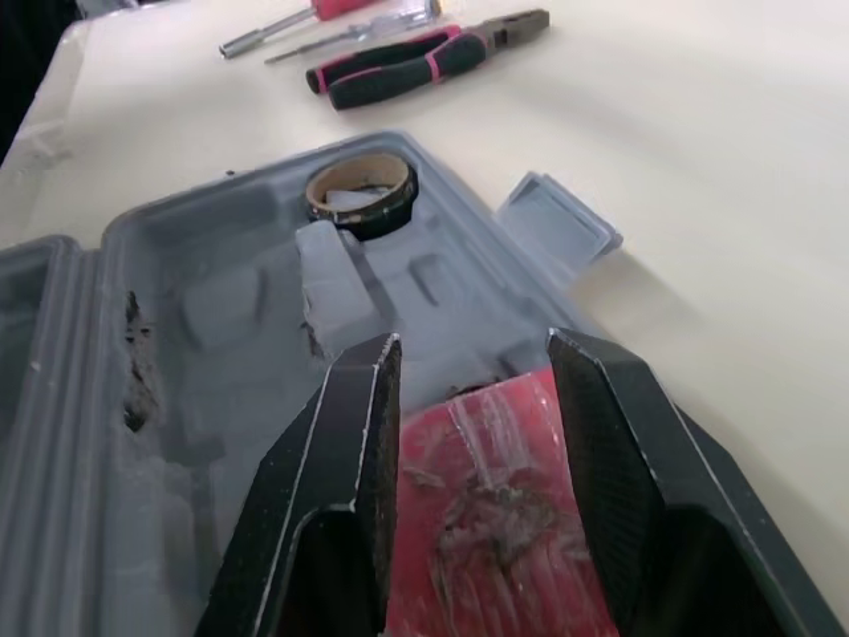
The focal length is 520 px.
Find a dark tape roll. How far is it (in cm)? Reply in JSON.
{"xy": [385, 215], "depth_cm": 18.4}
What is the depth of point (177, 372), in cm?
15.6
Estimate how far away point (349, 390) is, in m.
0.070
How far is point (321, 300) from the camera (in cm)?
15.3
